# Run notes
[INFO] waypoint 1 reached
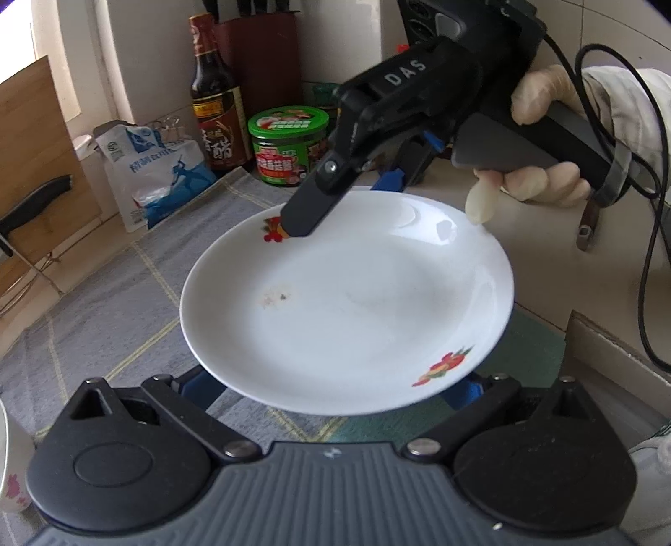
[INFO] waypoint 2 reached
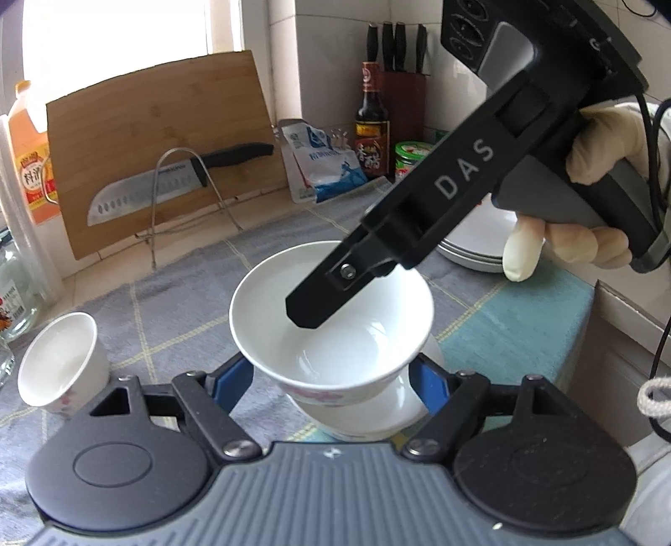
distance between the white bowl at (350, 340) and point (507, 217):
34.8 centimetres
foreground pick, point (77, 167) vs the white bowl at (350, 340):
The white bowl at (350, 340)
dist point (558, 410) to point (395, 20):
78.8 centimetres
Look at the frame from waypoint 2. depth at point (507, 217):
39.5 centimetres
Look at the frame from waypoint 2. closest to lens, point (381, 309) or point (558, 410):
Point (558, 410)
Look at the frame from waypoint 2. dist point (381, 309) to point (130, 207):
38.5 centimetres
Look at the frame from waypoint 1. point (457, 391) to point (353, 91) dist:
11.6 centimetres
